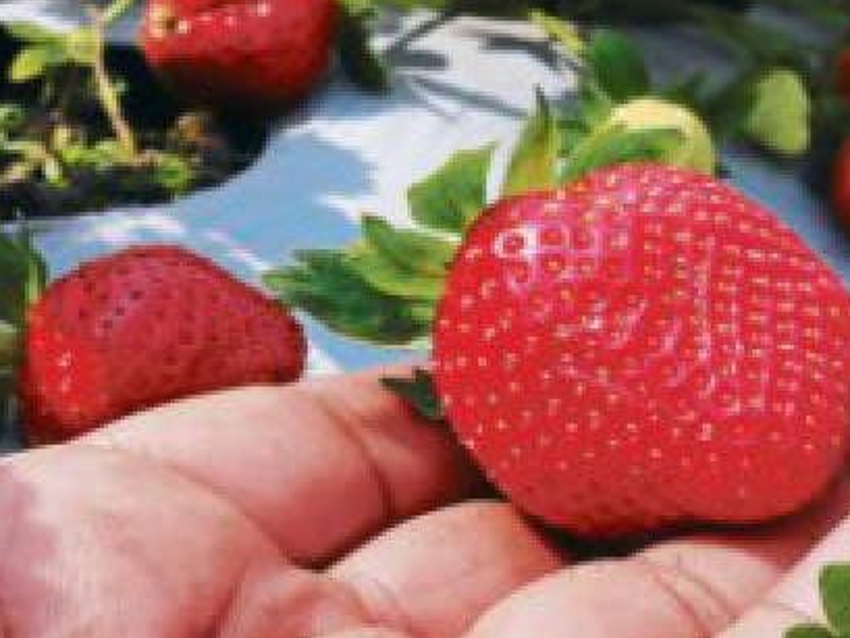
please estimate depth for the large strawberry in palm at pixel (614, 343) Approx. 22.8 centimeters.
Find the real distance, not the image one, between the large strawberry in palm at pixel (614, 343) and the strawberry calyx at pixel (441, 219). Approx. 2.4 centimeters.
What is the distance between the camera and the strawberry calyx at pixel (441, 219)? Approx. 24.3 centimeters.
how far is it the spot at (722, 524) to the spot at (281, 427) Approx. 4.2 centimeters.
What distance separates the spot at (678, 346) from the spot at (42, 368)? Approx. 5.8 centimeters.
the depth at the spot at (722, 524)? Approx. 23.9 centimeters.
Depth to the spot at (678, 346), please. Approx. 22.9 centimeters.
